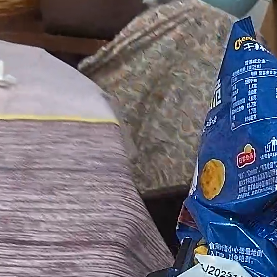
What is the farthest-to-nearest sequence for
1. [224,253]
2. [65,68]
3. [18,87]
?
1. [65,68]
2. [18,87]
3. [224,253]

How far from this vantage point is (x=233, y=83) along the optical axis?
0.118m

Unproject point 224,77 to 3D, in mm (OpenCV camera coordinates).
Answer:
(36, -26, 124)

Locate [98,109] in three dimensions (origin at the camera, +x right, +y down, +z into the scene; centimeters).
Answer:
(-4.6, -3.3, 34.6)

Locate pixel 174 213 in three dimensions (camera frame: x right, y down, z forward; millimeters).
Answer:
(61, 131, 520)

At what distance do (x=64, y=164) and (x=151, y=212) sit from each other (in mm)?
277

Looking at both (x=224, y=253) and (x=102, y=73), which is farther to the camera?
(x=102, y=73)

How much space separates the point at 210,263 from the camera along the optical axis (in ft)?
0.290

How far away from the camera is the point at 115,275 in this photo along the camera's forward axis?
0.558 ft

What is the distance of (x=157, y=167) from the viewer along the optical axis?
2.639 feet

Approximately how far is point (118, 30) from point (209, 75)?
0.792 feet

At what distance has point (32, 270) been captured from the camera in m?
0.162

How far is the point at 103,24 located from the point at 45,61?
0.241 metres

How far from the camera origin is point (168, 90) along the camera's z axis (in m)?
0.719

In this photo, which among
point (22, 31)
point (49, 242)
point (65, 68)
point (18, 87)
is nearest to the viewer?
point (49, 242)

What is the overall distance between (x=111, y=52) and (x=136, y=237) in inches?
20.86

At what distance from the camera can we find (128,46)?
66.4 cm

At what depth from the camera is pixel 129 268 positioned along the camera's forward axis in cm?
18.1

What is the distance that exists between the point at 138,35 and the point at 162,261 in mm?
538

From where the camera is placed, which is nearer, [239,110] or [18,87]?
[239,110]

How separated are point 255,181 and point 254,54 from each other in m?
0.056

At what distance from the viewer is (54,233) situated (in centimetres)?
18.9

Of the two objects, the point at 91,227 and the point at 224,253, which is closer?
the point at 224,253
